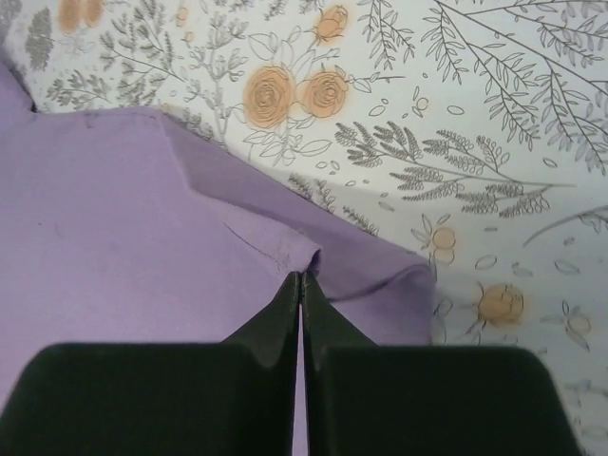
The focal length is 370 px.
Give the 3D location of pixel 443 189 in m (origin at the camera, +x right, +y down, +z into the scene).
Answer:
(0.067, -0.021, 0.180)

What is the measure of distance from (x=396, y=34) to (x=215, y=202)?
0.141 meters

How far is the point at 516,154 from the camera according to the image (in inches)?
6.44

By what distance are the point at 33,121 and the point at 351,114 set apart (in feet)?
1.159

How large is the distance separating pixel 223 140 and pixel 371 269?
0.440 ft

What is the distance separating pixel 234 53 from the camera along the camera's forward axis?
24.6 cm

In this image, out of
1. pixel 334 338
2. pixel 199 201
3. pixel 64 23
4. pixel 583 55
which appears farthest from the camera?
pixel 64 23

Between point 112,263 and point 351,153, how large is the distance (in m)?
0.230

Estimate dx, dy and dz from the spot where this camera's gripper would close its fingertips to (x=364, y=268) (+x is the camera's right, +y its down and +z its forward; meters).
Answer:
(0.032, 0.000, 0.044)

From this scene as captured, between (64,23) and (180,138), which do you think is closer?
(180,138)

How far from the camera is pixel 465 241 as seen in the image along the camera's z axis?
17.5 centimetres

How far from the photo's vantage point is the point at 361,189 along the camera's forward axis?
0.201 meters

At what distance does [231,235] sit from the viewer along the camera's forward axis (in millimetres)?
246

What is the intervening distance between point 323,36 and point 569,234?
16.1 cm

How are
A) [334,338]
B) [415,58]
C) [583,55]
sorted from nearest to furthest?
[334,338], [583,55], [415,58]

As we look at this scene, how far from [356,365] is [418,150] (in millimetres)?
169

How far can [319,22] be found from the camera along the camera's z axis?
0.213 metres

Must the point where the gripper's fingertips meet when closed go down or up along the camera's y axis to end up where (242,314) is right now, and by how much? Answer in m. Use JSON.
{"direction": "down", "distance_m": 0.034}

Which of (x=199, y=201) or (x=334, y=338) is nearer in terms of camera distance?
(x=334, y=338)

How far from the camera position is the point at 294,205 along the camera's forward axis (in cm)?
21.8

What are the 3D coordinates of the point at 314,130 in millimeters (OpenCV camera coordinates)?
(6, -59, 215)

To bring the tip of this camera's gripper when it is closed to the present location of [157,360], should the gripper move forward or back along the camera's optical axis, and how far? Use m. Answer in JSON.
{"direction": "back", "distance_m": 0.116}

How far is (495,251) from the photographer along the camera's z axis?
16.8 cm

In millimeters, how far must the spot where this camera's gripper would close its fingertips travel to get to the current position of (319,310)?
47

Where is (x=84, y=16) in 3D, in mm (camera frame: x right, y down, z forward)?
(-201, -197, 336)

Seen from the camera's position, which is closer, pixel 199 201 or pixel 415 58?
pixel 415 58

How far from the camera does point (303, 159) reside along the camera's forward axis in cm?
21.9
